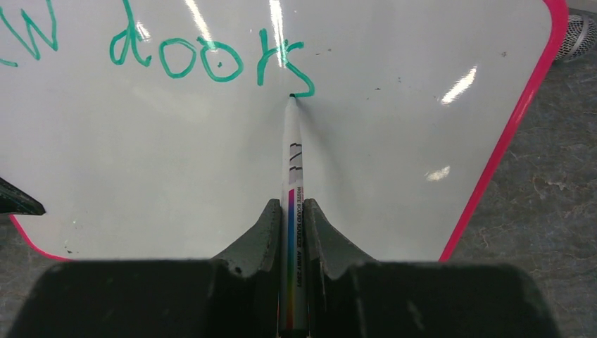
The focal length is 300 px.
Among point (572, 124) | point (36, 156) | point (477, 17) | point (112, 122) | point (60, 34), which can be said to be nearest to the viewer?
point (477, 17)

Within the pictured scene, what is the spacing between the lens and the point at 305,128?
0.628 feet

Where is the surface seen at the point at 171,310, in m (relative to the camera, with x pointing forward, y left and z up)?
(0.031, 0.013, -0.015)

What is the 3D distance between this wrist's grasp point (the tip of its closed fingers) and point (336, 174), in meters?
0.064

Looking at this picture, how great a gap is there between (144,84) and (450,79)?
18.4cm

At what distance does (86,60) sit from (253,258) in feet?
0.644

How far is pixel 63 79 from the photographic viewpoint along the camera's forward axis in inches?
8.20

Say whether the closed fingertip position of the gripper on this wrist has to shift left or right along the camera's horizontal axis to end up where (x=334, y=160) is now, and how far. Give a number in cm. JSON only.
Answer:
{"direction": "right", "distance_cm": 2.6}

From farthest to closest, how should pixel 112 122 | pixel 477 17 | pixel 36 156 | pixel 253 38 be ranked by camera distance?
pixel 36 156, pixel 112 122, pixel 253 38, pixel 477 17

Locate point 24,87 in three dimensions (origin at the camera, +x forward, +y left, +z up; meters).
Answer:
(0.219, 0.197, 0.060)

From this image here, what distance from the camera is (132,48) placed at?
0.185 m

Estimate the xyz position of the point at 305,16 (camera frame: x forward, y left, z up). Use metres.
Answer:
(0.157, -0.005, 0.080)

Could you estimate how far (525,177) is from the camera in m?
0.353

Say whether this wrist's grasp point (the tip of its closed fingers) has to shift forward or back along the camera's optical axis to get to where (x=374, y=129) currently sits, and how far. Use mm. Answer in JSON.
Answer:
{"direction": "forward", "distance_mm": 33}

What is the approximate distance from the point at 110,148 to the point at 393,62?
213 mm

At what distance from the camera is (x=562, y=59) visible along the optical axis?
13.76 inches

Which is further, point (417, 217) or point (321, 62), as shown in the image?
point (417, 217)

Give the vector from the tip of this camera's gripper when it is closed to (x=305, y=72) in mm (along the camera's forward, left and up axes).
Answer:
(23, -6, 73)

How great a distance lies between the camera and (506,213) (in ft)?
1.142

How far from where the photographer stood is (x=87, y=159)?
24.6 cm

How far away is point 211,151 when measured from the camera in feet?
0.707

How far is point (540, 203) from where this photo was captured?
1.142ft

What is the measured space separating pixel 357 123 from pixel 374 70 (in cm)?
3.3

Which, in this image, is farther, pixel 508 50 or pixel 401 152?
pixel 401 152

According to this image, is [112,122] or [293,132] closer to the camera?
[293,132]

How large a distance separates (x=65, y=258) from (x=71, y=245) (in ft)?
0.109
